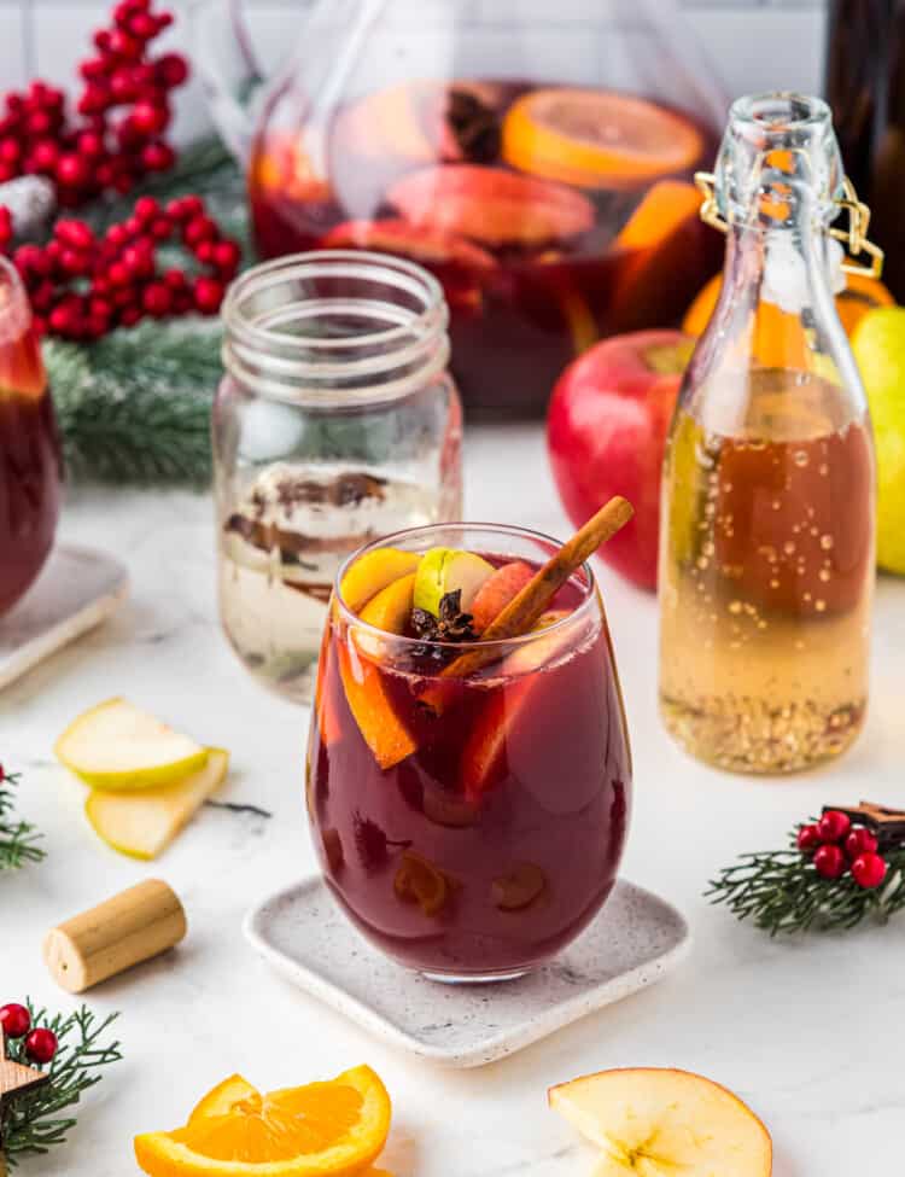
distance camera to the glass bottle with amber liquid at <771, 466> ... 822 millimetres.
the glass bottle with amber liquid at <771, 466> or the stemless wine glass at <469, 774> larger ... The glass bottle with amber liquid.
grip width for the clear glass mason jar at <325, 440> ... 77 millimetres.
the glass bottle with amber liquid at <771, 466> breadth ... 59 millimetres.
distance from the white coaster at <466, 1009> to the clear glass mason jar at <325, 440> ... 210 millimetres.
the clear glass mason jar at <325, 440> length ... 135 millimetres.
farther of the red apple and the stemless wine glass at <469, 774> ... The red apple.
